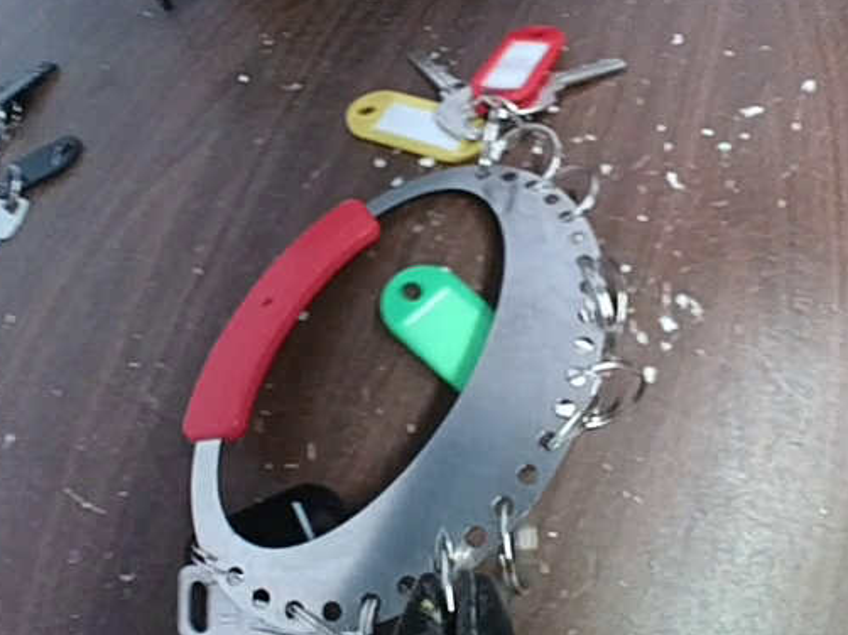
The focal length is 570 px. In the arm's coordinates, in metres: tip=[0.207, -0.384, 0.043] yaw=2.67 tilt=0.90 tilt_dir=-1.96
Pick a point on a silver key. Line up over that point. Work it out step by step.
Silver key: at (4, 217)
Where the gripper would land: (472, 589)
Offset right in the image ≈ -0.197 m
Offset up in the image ≈ 0.124 m
Image right, in the arm's axes = (cos(yaw), sin(yaw)) = (cos(2.67), sin(2.67)) = (-0.891, 0.454)
Image up, in the arm's axes = (-sin(yaw), cos(yaw)) = (-0.454, -0.891)
Move = offset right × image right + offset up × image up = -0.197 × (-0.891, 0.454) + 0.124 × (-0.454, -0.891) = (0.119, -0.200) m
New position = tip + move = (0.207, -0.384) + (0.119, -0.200) = (0.326, -0.584) m
Length of the move = √(0.119² + (-0.200)²) = 0.233 m
Lined up already (within 0.02 m)? 0.233 ≥ 0.02, so no
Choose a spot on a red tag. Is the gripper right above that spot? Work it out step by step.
Red tag: at (514, 73)
Where the gripper would land: (472, 589)
Offset right in the image ≈ 0.018 m
Offset up in the image ≈ 0.153 m
Image right, in the arm's axes = (cos(yaw), sin(yaw)) = (cos(2.67), sin(2.67)) = (-0.891, 0.454)
Image up, in the arm's axes = (-sin(yaw), cos(yaw)) = (-0.454, -0.891)
Move = offset right × image right + offset up × image up = 0.018 × (-0.891, 0.454) + 0.153 × (-0.454, -0.891) = (-0.085, -0.128) m
New position = tip + move = (0.207, -0.384) + (-0.085, -0.128) = (0.122, -0.512) m
Length of the move = √((-0.085)² + (-0.128)²) = 0.154 m
Lined up (within 0.02 m)? 0.154 ≥ 0.02, so no
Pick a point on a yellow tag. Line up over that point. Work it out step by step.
Yellow tag: at (387, 119)
Where the gripper would land: (472, 589)
Offset right in the image ≈ -0.025 m
Offset up in the image ≈ 0.140 m
Image right, in the arm's axes = (cos(yaw), sin(yaw)) = (cos(2.67), sin(2.67)) = (-0.891, 0.454)
Image up, in the arm's axes = (-sin(yaw), cos(yaw)) = (-0.454, -0.891)
Move = offset right × image right + offset up × image up = -0.025 × (-0.891, 0.454) + 0.140 × (-0.454, -0.891) = (-0.041, -0.136) m
New position = tip + move = (0.207, -0.384) + (-0.041, -0.136) = (0.166, -0.520) m
Length of the move = √((-0.041)² + (-0.136)²) = 0.142 m
Lined up already (within 0.02 m)? 0.142 ≥ 0.02, so no
